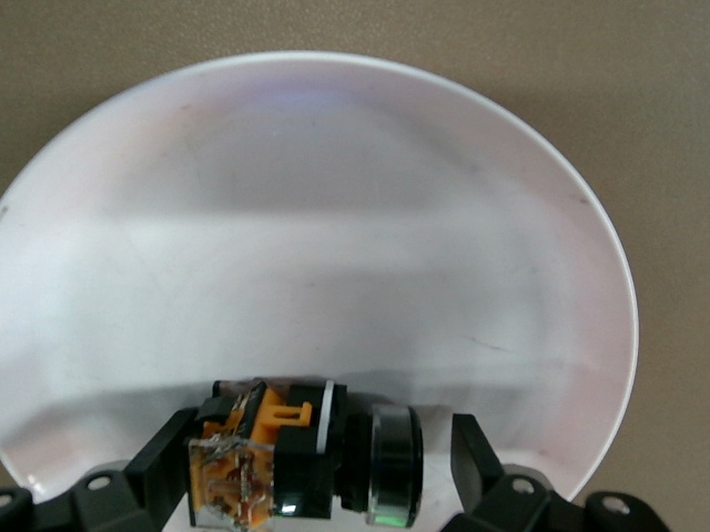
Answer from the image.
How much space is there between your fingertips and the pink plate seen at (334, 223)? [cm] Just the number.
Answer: 8.5
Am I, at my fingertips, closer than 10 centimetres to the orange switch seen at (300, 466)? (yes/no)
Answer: yes
